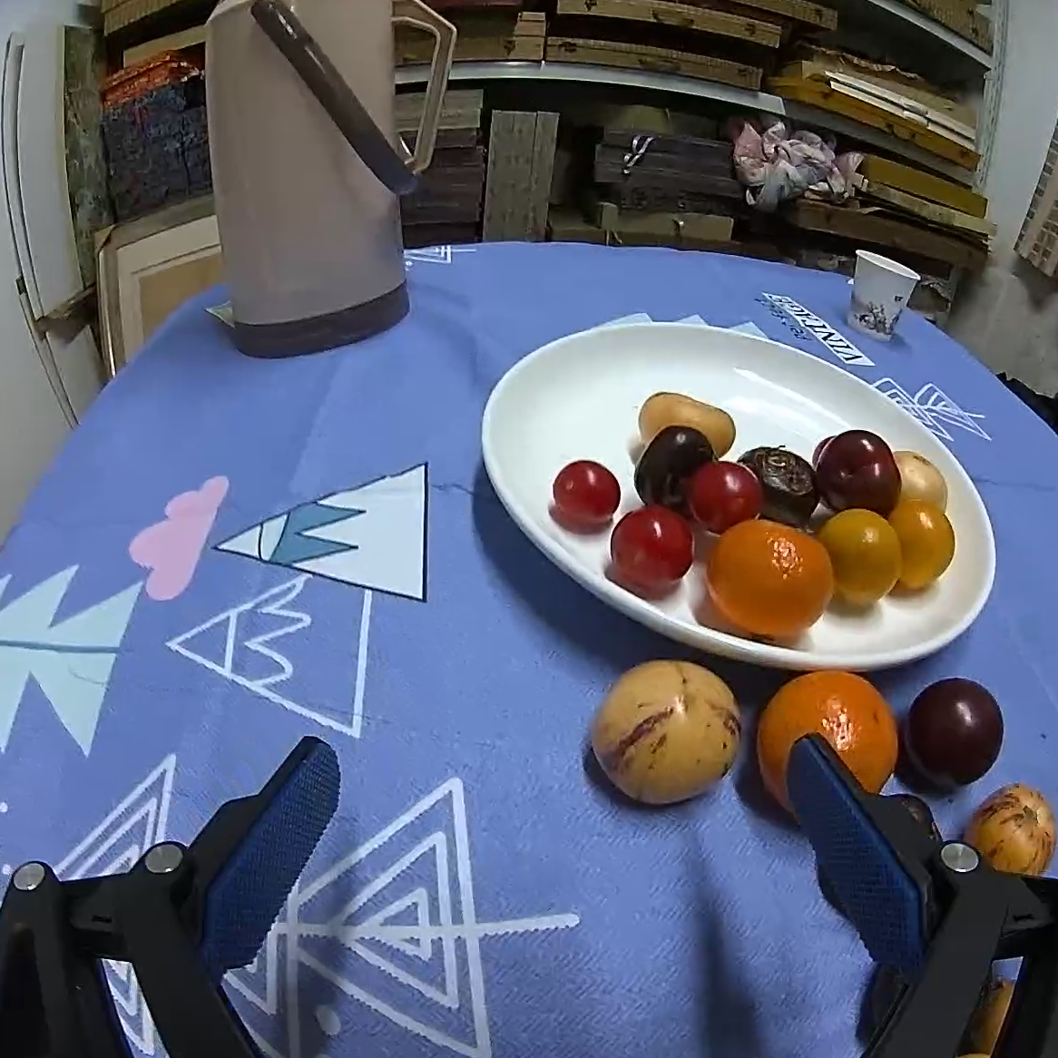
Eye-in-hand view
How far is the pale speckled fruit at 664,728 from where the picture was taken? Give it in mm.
The depth is 148 millimeters.
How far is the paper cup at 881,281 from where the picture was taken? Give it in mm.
The depth is 434 millimeters.
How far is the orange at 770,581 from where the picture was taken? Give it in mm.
The depth is 175 millimeters.
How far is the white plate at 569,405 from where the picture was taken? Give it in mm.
The depth is 292 millimeters.
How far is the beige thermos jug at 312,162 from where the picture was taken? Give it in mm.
The depth is 271 millimeters.
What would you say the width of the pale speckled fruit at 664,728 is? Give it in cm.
Close to 4.3 centimeters.
